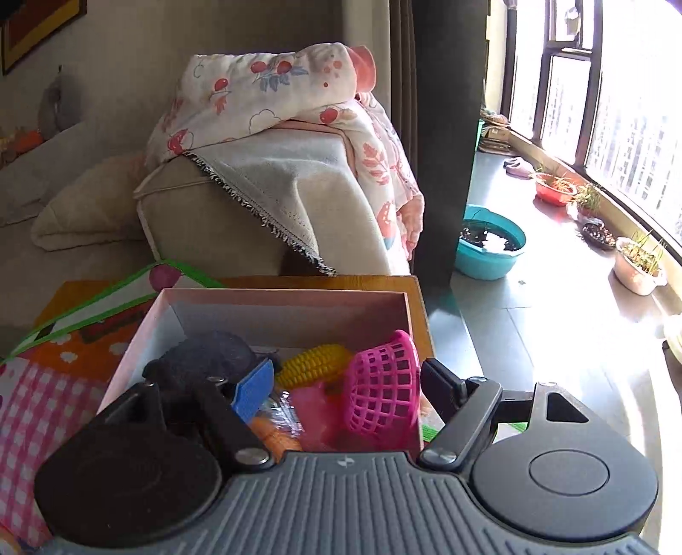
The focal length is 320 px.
Question: I want to know how far pixel (250, 103) is from the camera. [centimeters]
Answer: 31.0 centimeters

Question: How far would I have to move to get from pixel (582, 132) to pixel (504, 178) in a straight line? [centimeters]
Answer: 79.7 centimeters

Question: which one closer to camera, pixel (158, 315) or pixel (504, 178)?
Answer: pixel (158, 315)

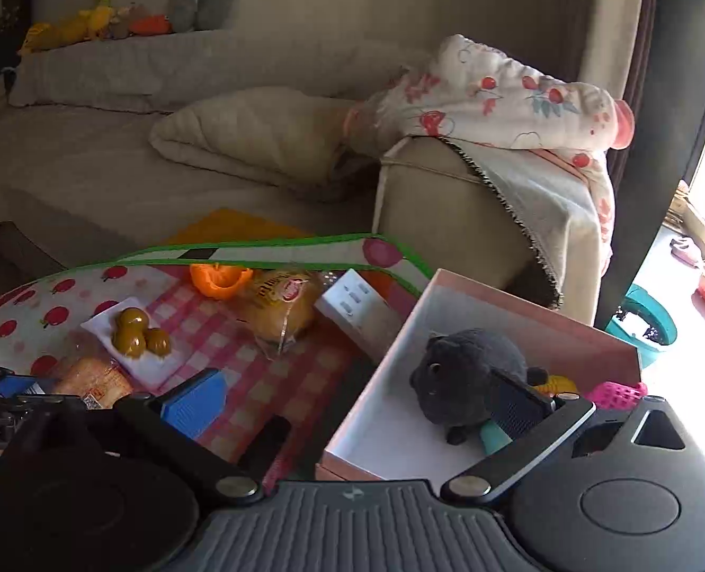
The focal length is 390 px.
Question: I want to know how far pixel (142, 226) is from the camera. [centimeters]
Answer: 60.6 centimeters

Question: How far would I have to move to get from pixel (422, 421) to pixel (142, 226) in a straight line? [centimeters]
Answer: 56.6 centimeters

Question: which one closer to camera, pixel (461, 147) or pixel (243, 394)?
Answer: pixel (243, 394)

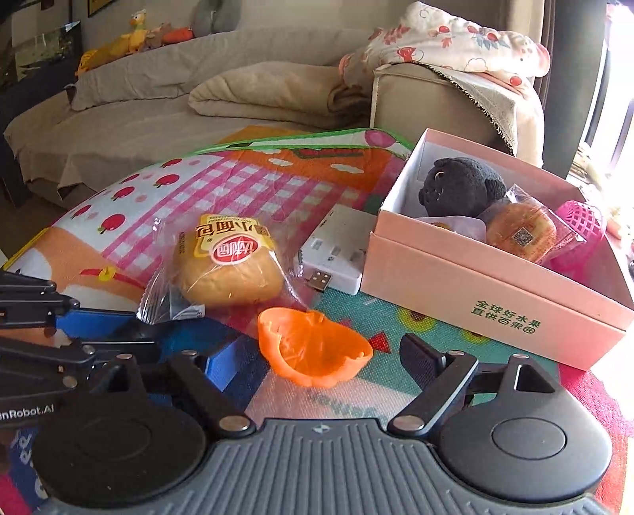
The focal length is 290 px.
Question: I want to know how far pixel (569, 336) is from the camera. [centimeters]
Answer: 14.0 centimeters

Question: How far would I have to move to get from pixel (569, 336) to pixel (191, 368) in a straight line? [centimeters]
Answer: 21.2 centimeters

Question: which one closer to camera, pixel (231, 60) or pixel (88, 314)?
Answer: pixel (88, 314)

